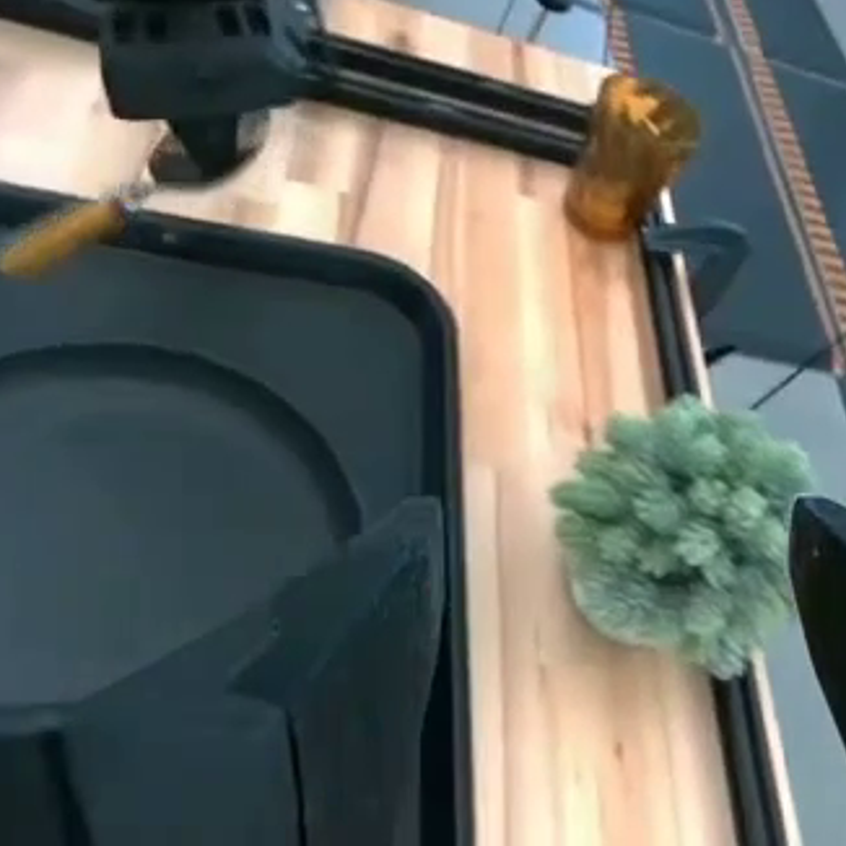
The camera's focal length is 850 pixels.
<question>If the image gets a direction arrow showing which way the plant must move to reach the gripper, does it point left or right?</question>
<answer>left</answer>
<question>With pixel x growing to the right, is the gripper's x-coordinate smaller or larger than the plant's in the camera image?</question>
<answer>smaller</answer>
